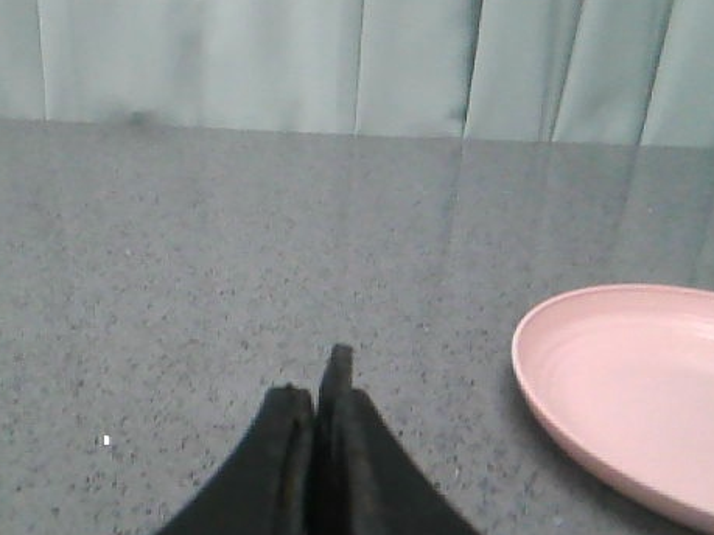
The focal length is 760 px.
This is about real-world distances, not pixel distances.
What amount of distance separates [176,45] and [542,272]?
0.44m

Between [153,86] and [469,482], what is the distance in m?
0.58

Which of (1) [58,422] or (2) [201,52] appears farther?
(2) [201,52]

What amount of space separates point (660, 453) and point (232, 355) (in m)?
0.21

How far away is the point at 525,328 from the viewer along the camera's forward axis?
0.39 meters

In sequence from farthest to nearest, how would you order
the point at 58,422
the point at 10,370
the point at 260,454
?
the point at 10,370
the point at 58,422
the point at 260,454

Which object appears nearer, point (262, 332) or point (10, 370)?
point (10, 370)

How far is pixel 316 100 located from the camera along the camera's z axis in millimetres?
783

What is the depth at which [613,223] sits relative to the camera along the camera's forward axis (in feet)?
2.02

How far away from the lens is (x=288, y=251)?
525 mm

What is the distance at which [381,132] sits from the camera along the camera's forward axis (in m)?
0.80

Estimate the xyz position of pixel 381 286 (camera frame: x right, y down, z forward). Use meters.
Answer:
(0.016, 0.012, 0.486)

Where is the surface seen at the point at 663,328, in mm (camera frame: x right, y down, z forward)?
(172, 35, 440)

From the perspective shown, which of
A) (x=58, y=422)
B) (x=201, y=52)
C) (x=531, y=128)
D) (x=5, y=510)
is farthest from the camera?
(x=531, y=128)

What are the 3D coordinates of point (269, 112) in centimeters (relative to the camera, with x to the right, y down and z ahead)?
(-9.0, -16.0, 78.7)

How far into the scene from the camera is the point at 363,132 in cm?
79.9

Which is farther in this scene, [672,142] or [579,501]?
[672,142]

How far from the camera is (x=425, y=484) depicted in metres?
0.09

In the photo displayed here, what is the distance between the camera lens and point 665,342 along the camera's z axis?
432 millimetres

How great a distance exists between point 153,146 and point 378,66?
0.24m

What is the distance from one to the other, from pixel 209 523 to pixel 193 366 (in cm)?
32.1

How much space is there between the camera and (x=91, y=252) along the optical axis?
50.4cm

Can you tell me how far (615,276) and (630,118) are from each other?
0.36 meters
